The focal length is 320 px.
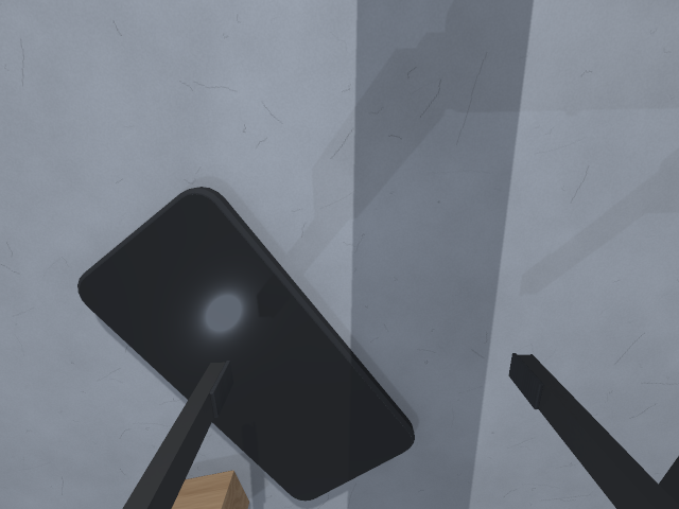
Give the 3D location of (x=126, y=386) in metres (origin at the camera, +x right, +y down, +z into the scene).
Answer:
(-0.104, 0.065, 0.155)

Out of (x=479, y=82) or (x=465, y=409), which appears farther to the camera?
(x=465, y=409)

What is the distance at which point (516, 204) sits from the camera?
127 millimetres

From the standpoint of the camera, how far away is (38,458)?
0.170 meters

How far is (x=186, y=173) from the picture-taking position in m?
0.123

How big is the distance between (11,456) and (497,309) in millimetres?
261

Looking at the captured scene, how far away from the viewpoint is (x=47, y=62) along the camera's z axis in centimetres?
11.2

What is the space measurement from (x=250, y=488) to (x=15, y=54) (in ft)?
0.722

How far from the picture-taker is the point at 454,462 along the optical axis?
0.556 ft

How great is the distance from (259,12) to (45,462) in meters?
0.243

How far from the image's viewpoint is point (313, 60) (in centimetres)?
11.1

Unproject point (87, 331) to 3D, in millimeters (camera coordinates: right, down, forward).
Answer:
(-116, 35, 145)

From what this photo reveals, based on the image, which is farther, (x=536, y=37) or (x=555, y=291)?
(x=555, y=291)

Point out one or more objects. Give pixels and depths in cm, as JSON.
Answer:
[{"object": "phone", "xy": [268, 334], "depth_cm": 13.6}]

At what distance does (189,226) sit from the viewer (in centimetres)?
12.1

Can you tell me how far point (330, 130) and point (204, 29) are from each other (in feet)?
0.177

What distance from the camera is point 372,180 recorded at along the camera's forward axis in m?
0.124

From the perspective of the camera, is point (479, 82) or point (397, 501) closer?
point (479, 82)
